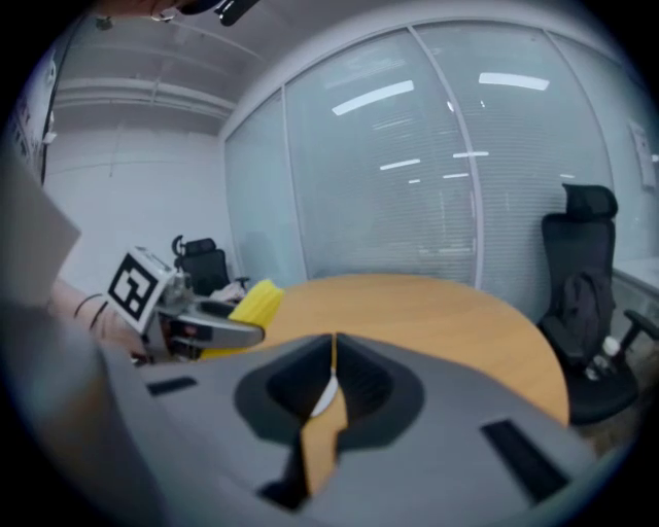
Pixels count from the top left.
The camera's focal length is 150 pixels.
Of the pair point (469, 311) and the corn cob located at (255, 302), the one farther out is point (469, 311).
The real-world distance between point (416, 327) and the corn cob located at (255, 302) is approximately 37.1 cm.
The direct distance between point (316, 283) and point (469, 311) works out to 67.4 cm.
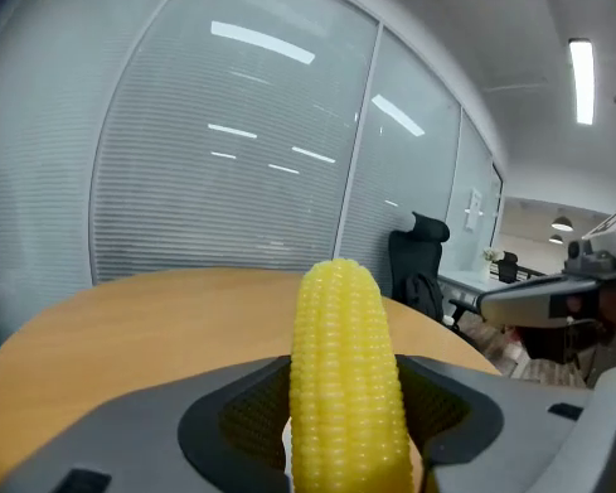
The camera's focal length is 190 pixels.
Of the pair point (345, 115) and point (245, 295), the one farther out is point (345, 115).
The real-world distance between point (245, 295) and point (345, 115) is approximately 90.6 cm.
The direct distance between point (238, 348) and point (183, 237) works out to 55.1 cm.
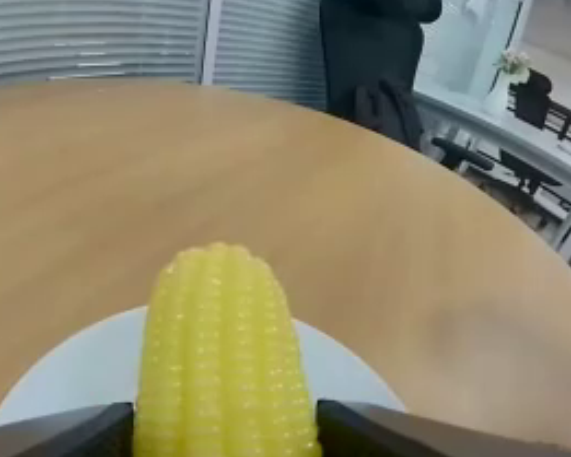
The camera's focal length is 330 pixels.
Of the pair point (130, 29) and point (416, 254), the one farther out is point (130, 29).
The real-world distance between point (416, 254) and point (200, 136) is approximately 24.5 cm.
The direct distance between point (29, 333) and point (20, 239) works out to 6.9 cm.
